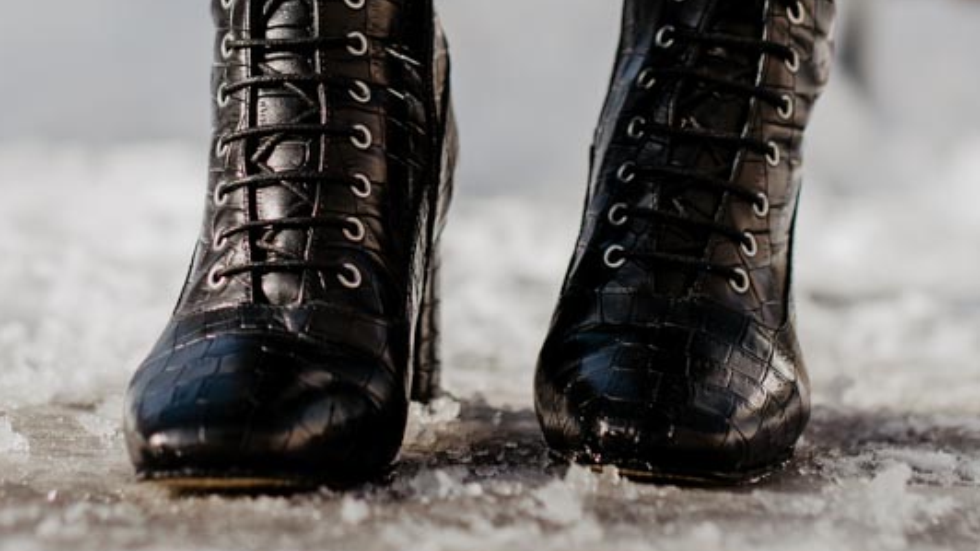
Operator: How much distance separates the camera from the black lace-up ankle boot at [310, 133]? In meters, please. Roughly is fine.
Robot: I'd say 0.99 metres.
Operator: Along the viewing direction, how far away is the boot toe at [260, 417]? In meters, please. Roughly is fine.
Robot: The depth is 0.93 metres.
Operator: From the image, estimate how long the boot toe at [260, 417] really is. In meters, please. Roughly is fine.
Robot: Estimated 0.08 metres.
